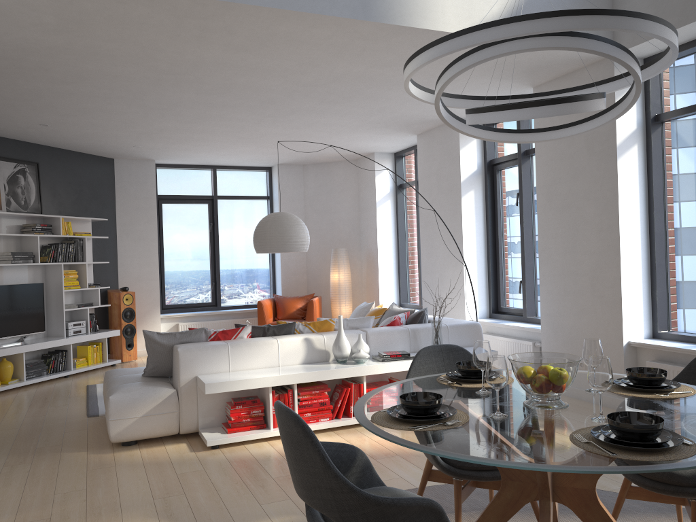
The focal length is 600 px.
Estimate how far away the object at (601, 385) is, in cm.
210.7
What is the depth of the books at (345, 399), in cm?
496.7
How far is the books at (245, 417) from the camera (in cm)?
472.4
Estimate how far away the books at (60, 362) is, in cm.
769.3
